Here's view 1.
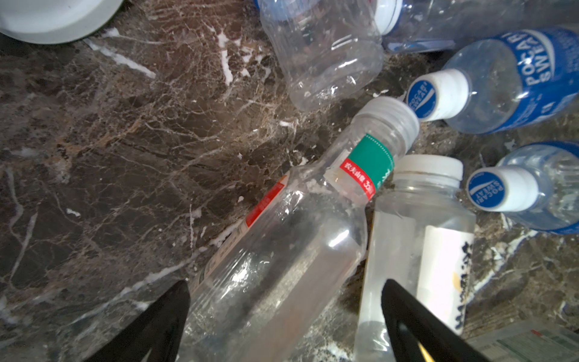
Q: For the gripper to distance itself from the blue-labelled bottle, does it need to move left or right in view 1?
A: left
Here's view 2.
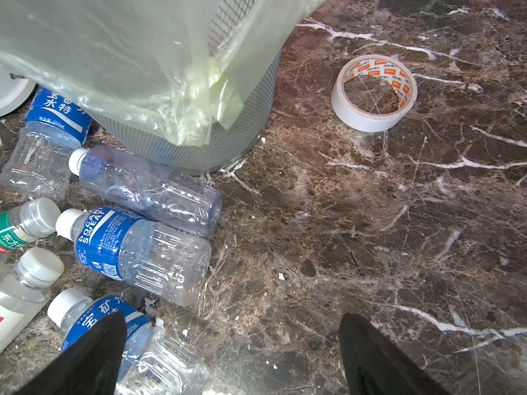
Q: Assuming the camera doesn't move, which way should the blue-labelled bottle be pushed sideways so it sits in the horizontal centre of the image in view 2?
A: right
